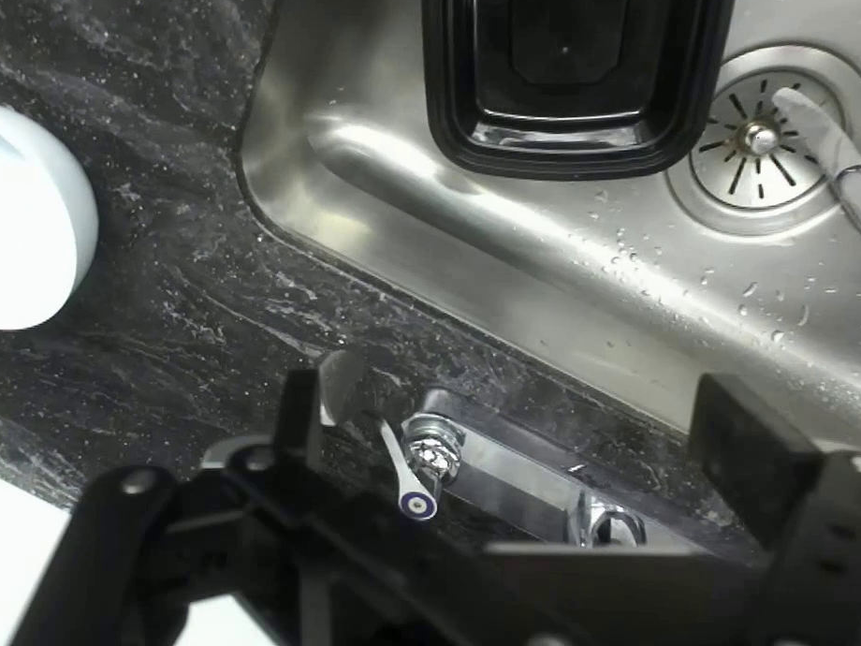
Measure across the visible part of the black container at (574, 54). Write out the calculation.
Real size ≈ 15.0 cm
Edges: (426, 75), (716, 75)
Size in the image = 716 - 426 = 290 px
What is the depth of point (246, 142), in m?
0.34
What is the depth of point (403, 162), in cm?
43.7
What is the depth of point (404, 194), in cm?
43.9
